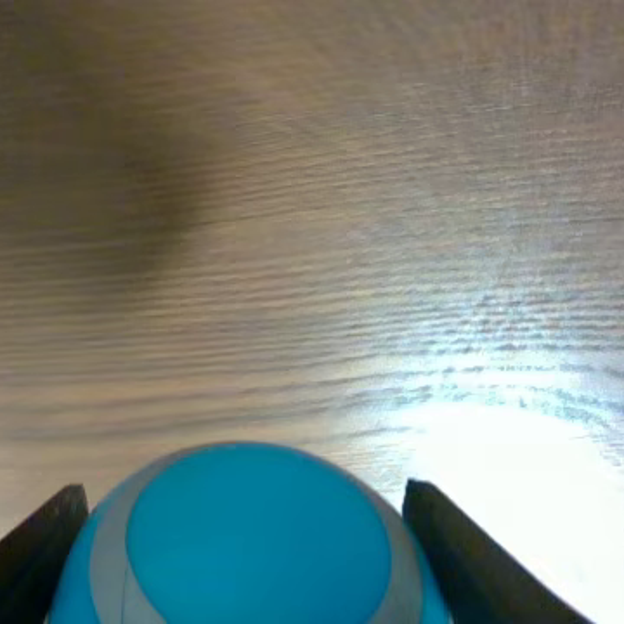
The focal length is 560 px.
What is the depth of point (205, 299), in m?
0.15
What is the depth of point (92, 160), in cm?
13.7
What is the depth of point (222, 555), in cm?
6.5
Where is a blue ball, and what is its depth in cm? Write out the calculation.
Pixel: (241, 534)
Opposite edges: (80, 533), (409, 533)
Apparent size = 409 − 80 = 329 px
Actual size ≈ 4.3 cm
Depth = focal length × actual size ÷ apparent size = 560 × 4.3 ÷ 329 = 7.3 cm
